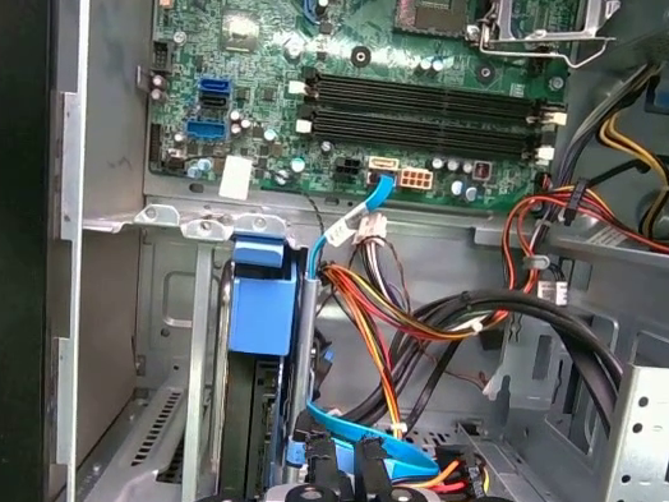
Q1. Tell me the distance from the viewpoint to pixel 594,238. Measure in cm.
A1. About 29.0 cm

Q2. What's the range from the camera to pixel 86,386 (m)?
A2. About 0.224 m

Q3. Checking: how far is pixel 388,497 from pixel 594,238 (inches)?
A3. About 9.2 in

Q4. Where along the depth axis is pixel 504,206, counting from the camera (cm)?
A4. About 32.5 cm

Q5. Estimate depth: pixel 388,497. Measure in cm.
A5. About 10.8 cm

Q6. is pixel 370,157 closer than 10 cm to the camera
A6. No

